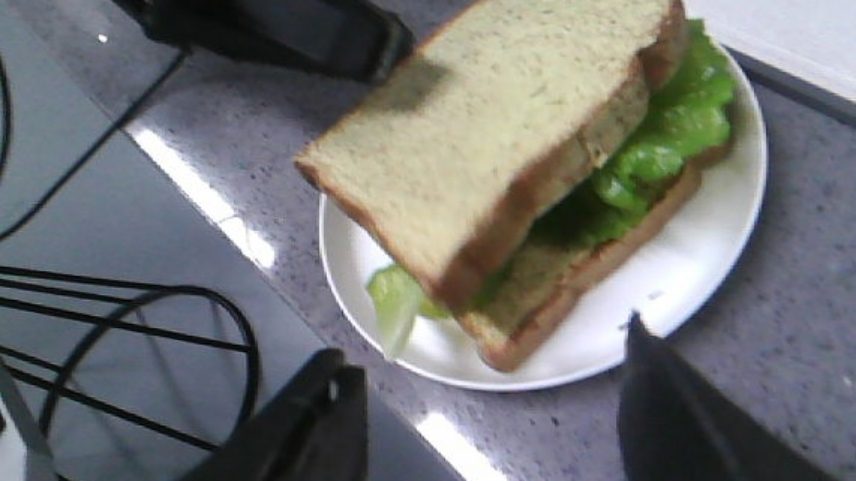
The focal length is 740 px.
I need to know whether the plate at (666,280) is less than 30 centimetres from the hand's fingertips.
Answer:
Yep.
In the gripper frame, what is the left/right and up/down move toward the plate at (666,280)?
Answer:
Right 6.7 centimetres, down 5.4 centimetres.
